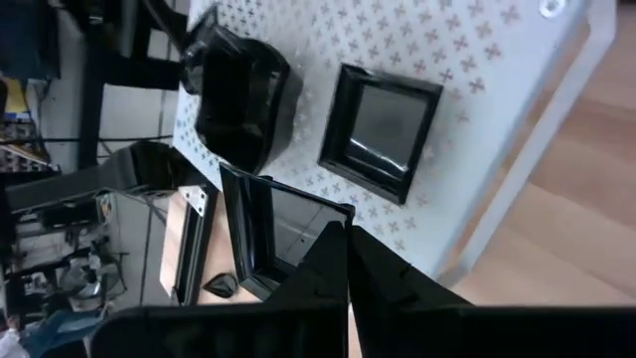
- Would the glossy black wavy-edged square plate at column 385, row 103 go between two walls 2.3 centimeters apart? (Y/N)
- N
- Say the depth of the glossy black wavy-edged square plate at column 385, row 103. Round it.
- 18 centimeters
